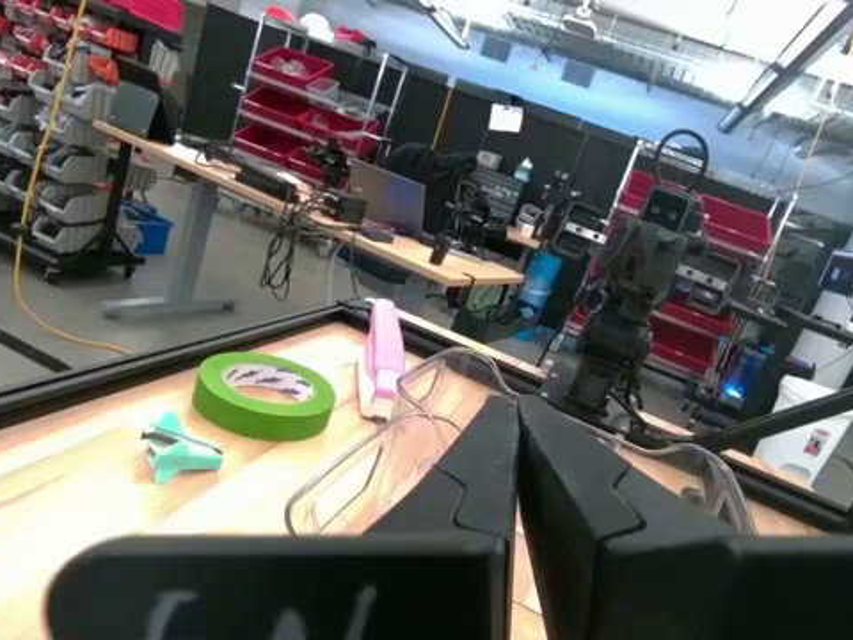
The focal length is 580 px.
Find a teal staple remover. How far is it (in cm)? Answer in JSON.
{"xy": [180, 452], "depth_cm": 39.1}
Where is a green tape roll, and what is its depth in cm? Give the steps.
Position in the image: (267, 420)
Edge pixels: (198, 383), (332, 410)
Apparent size = √((332 − 198)² + (410 − 383)²) = 137 px
Real size ≈ 11.2 cm
Depth = focal length × real size / apparent size = 580 × 11.2 / 137 = 47.4 cm
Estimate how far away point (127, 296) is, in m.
2.818
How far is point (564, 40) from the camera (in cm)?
481.8
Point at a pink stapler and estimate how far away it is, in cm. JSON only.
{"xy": [384, 356], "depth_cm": 60.1}
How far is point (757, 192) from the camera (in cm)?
445.7
